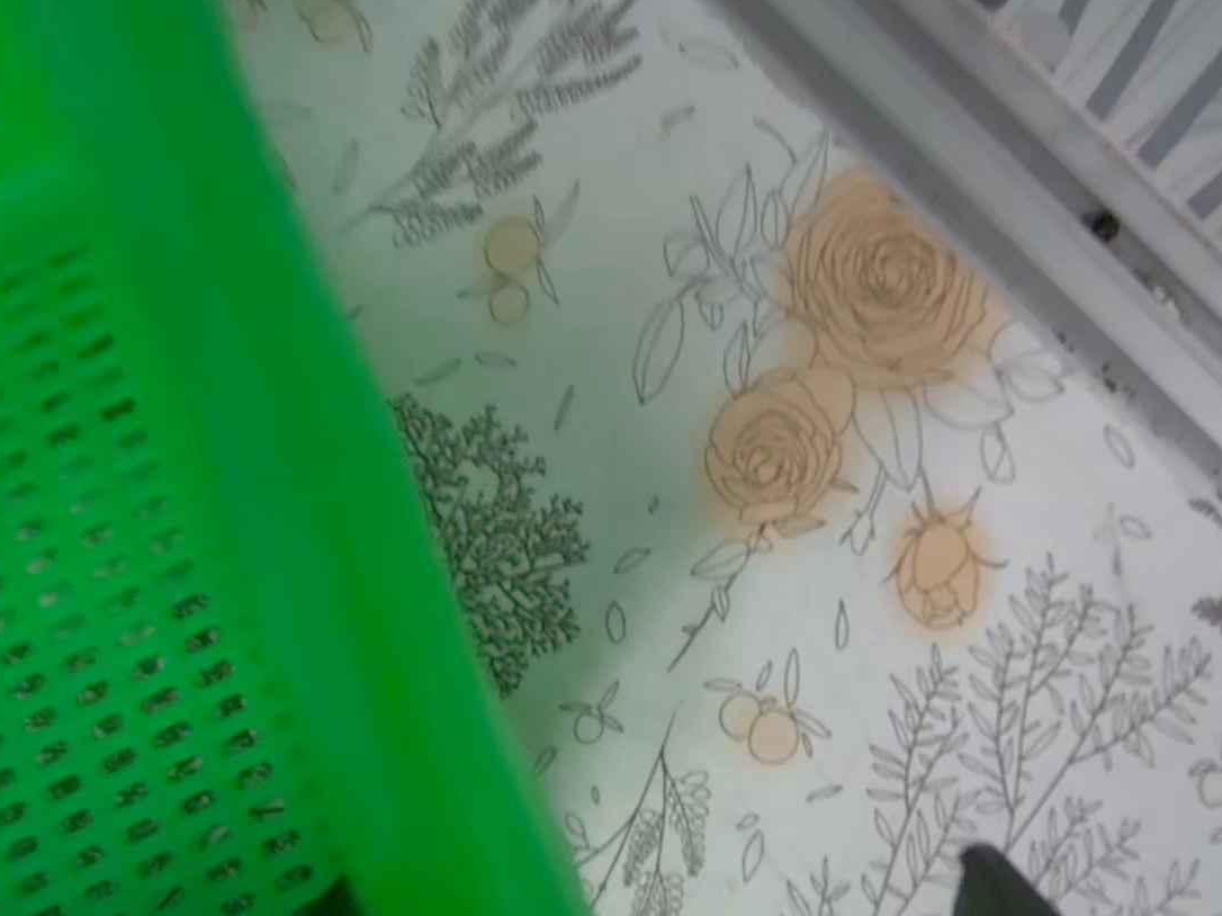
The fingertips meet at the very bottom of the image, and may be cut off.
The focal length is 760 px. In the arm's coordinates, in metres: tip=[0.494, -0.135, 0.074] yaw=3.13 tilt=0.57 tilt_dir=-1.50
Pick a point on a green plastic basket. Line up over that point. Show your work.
Green plastic basket: at (47, 679)
Where the gripper would land: (696, 761)
Gap right in the picture ≈ -0.125 m
Gap up in the picture ≈ 0.016 m
Picture right, in the arm's axes = (cos(yaw), sin(yaw)) = (cos(3.13), sin(3.13)) = (-1.000, 0.012)
Picture up, in the arm's axes = (-sin(yaw), cos(yaw)) = (-0.012, -1.000)
Move = gap right * picture right + gap up * picture up = -0.125 * (-1.000, 0.012) + 0.016 * (-0.012, -1.000) = (0.125, -0.018) m
Goal = tip + move = (0.494, -0.135) + (0.125, -0.018) = (0.619, -0.153) m
Distance to move = sqrt(0.125^2 + (-0.018)^2) = 0.126 m
Lined up before moving (within 0.02 m)? 0.126 >= 0.02, so no
